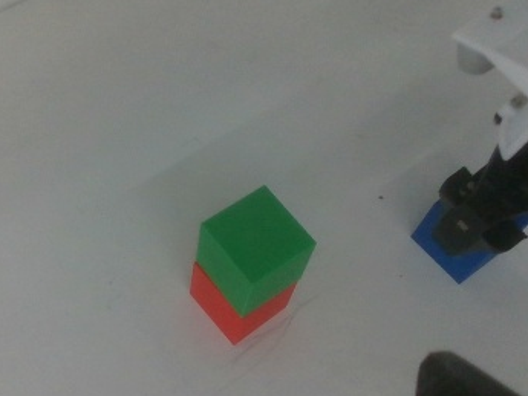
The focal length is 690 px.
### Tell me how wide the green cube is.
61 millimetres

### what depth is the green cube at
390 millimetres

